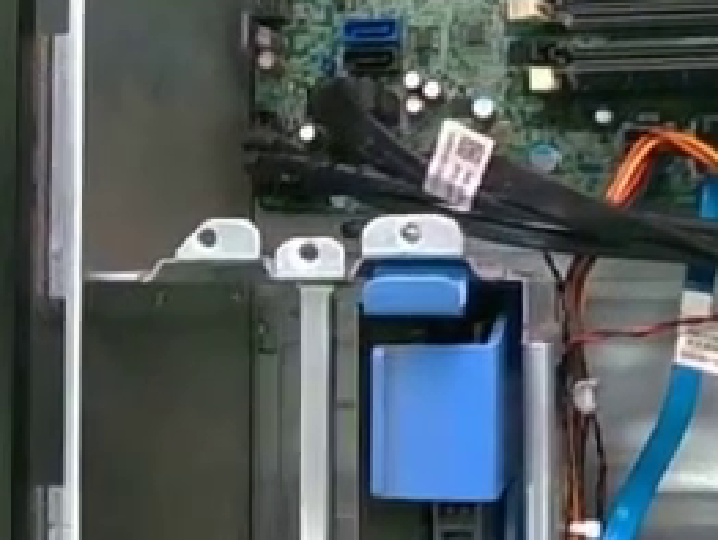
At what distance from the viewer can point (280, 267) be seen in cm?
19.0

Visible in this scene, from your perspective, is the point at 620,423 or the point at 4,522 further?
the point at 620,423

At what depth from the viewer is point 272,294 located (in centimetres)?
35.1

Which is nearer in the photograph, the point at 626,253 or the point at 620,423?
the point at 626,253

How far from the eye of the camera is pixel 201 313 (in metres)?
0.30

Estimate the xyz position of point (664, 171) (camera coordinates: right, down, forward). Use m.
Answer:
(0.088, -0.028, 0.305)

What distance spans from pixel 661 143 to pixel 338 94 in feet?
0.28

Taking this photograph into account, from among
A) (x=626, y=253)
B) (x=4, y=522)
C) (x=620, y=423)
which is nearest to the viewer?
(x=4, y=522)

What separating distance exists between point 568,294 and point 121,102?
0.12m

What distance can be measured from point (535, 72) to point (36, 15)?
0.15m

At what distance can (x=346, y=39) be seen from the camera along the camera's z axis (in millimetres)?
327

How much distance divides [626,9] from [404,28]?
6.7 cm

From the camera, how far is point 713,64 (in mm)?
287

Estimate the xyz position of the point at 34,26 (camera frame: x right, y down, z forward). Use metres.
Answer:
(-0.055, -0.042, 0.189)

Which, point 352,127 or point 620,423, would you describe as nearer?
point 352,127

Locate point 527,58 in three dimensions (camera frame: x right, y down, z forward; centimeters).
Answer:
(4.8, -5.9, 30.2)

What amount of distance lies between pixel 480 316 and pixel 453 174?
0.07 meters

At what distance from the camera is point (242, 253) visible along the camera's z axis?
191 mm

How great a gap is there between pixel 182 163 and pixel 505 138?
105 millimetres

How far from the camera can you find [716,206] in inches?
10.73

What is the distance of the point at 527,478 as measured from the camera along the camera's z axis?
7.51 inches

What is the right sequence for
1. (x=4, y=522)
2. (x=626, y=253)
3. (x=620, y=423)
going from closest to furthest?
1. (x=4, y=522)
2. (x=626, y=253)
3. (x=620, y=423)

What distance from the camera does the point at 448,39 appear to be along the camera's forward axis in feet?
1.07
